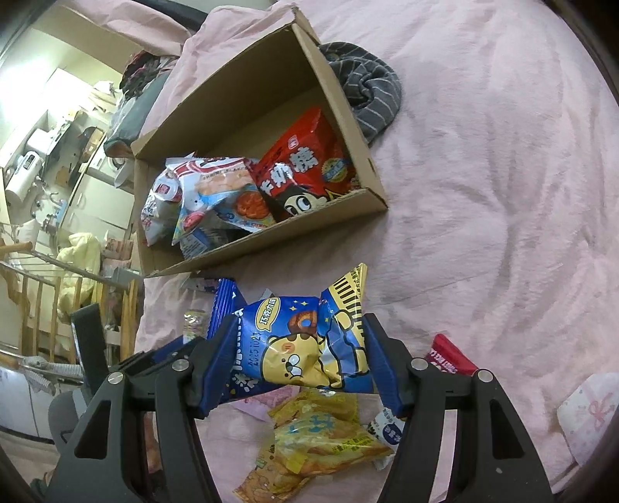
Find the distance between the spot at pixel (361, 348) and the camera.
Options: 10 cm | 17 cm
10 cm
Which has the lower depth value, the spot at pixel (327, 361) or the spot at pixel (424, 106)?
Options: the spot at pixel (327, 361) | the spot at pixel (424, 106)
the spot at pixel (327, 361)
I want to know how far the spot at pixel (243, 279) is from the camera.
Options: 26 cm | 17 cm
26 cm
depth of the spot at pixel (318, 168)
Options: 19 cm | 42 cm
19 cm
